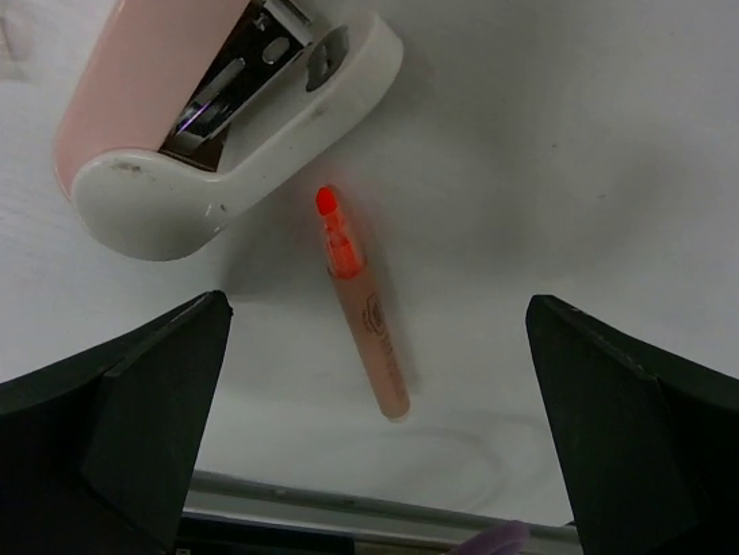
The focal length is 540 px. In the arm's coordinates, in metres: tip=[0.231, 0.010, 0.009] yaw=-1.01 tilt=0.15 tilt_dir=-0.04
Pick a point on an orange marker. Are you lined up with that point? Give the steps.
Orange marker: pixel (349, 271)
Spot straight below the gripper: (374, 302)
Error right in the picture ≈ -0.007 m
Error up in the picture ≈ 0.015 m
Picture right, in the arm's axes = (cos(yaw), sin(yaw)) = (cos(-1.01), sin(-1.01)) = (0.532, -0.847)
Picture up, in the arm's axes = (-sin(yaw), cos(yaw)) = (0.847, 0.532)
Move = error right · picture right + error up · picture up = -0.007 · (0.532, -0.847) + 0.015 · (0.847, 0.532) = (0.009, 0.014) m
Goal = tip + move = (0.231, 0.010) + (0.009, 0.014) = (0.240, 0.024) m
Length of the move = √(0.009² + 0.014²) = 0.017 m
Lined up (within 0.02 m)? 0.017 < 0.02, so yes
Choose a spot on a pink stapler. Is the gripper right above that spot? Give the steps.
Pink stapler: pixel (209, 95)
Spot straight below the gripper: (374, 302)
Error right in the picture ≈ -0.027 m
Error up in the picture ≈ 0.074 m
Picture right, in the arm's axes = (cos(yaw), sin(yaw)) = (cos(-1.01), sin(-1.01)) = (0.532, -0.847)
Picture up, in the arm's axes = (-sin(yaw), cos(yaw)) = (0.847, 0.532)
Move = error right · picture right + error up · picture up = -0.027 · (0.532, -0.847) + 0.074 · (0.847, 0.532) = (0.048, 0.062) m
Goal = tip + move = (0.231, 0.010) + (0.048, 0.062) = (0.279, 0.072) m
Length of the move = √(0.048² + 0.062²) = 0.078 m
Lined up (within 0.02 m)? 0.078 ≥ 0.02, so no
